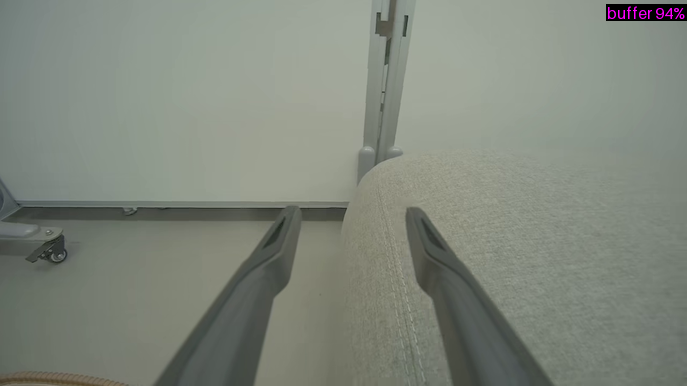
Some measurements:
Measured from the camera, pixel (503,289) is 156 millimeters away.
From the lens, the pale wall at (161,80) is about 534 millimeters away.
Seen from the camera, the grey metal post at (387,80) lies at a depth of 554 millimeters.
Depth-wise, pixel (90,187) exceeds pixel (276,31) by 164 millimeters.
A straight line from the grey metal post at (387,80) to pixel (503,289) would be 496 millimeters long.
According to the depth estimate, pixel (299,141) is 617 millimeters from the camera.
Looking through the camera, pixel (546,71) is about 543 millimeters away.
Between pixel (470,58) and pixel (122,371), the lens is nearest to pixel (122,371).
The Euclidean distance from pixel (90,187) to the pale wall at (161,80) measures 378 millimeters.
